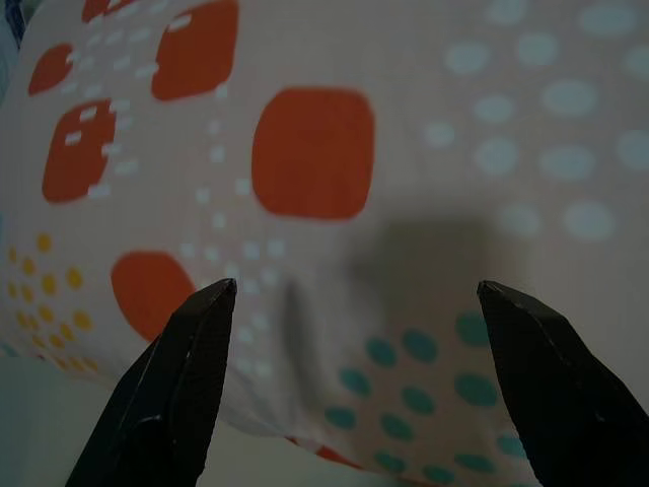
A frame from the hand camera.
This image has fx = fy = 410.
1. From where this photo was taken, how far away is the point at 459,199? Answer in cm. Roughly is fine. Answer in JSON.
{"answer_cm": 14}
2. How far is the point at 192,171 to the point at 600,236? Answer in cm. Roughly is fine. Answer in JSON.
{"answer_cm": 16}
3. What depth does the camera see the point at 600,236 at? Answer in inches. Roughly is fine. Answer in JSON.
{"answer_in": 5}
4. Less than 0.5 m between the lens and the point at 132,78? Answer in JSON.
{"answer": true}
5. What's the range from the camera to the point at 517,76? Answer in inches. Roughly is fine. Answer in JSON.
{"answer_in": 5}
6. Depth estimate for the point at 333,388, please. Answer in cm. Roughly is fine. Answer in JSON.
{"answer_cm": 18}
